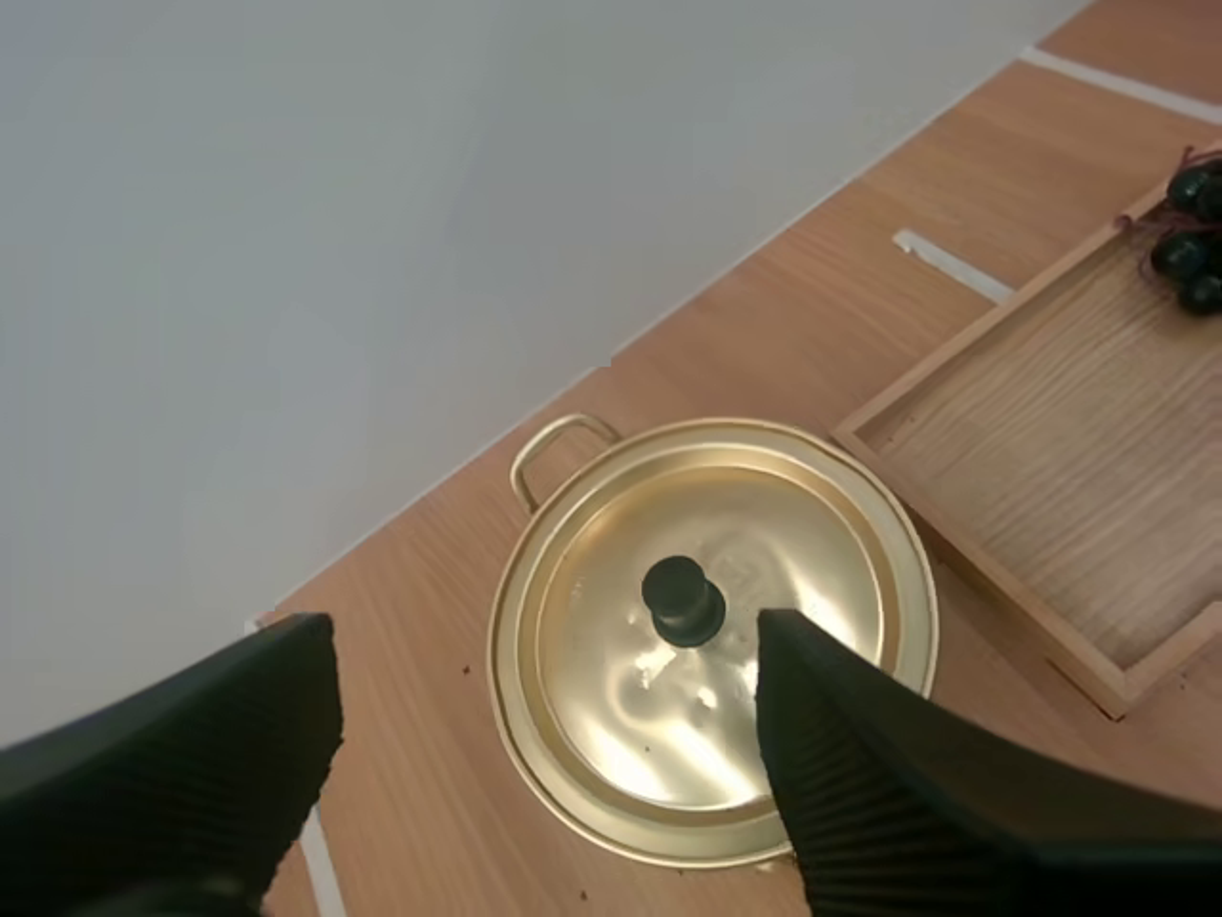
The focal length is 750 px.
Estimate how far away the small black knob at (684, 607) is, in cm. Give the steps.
True size ~ 3.4 cm
Edge pixels: (652, 565), (709, 639)
Size in pixels = sqrt((709 - 652)**2 + (639 - 565)**2) = 93 px
Distance from the camera = focal length * true size / size in pixels = 750 * 3.4 / 93 = 27.4 cm
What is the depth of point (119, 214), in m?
0.27
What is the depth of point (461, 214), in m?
0.35
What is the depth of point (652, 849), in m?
0.24
